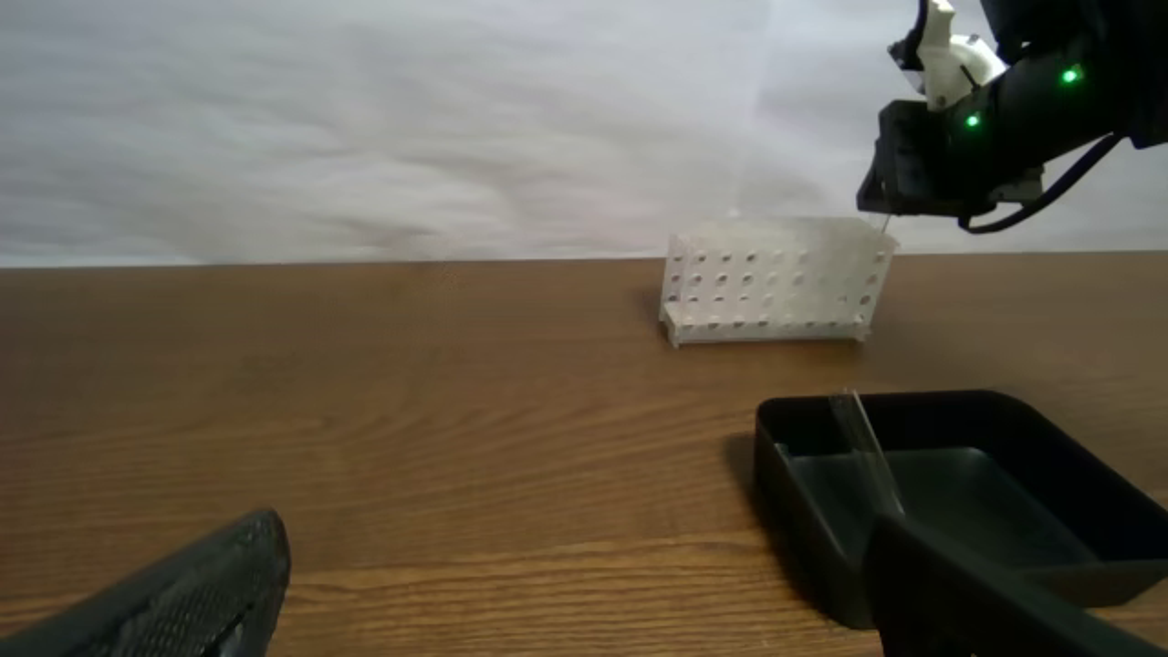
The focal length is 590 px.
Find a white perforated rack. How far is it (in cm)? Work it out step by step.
Position in the image: (769, 281)
Opposite edges: (664, 284), (884, 278)
Size in pixels = √((884 − 664)² + (284 − 278)²) = 220 px
Real size ≈ 18.7 cm
Distance from the camera = focal length × real size / size in pixels = 590 × 18.7 / 220 = 50.1 cm
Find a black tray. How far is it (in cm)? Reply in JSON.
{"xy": [1004, 484], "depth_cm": 36.8}
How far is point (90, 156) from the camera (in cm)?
53.4
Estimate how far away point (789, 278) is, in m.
0.485
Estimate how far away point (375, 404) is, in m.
0.414
